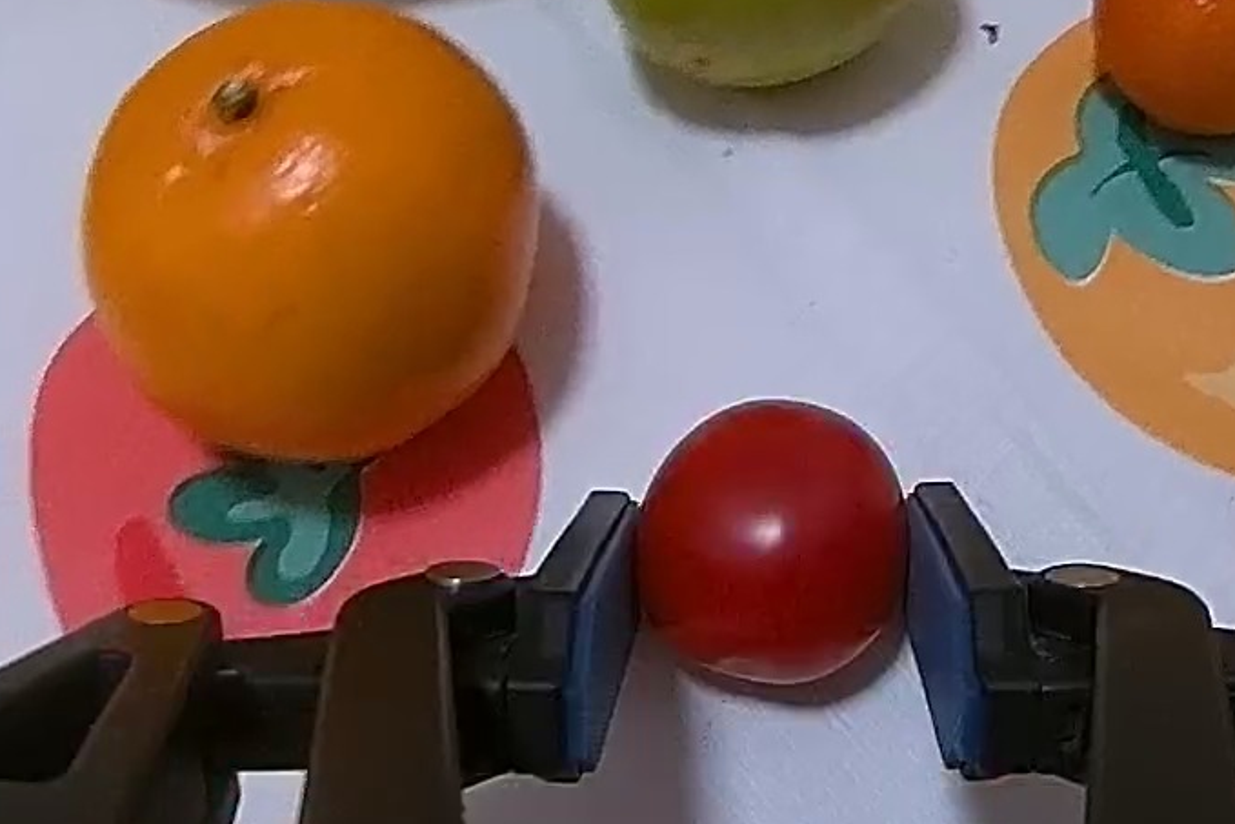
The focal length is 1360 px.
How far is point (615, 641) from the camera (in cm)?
13.0
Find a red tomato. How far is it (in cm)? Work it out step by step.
Pixel: (770, 542)
Edge pixels: (770, 401), (770, 683)
Size in pixels = 683 − 401 = 282 px
Actual size ≈ 3.1 cm
Distance from the camera = focal length × actual size / size in pixels = 1360 × 3.1 / 282 = 15.0 cm
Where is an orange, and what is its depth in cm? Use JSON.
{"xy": [315, 206], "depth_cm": 14.9}
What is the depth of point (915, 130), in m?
0.21
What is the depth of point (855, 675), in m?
0.16
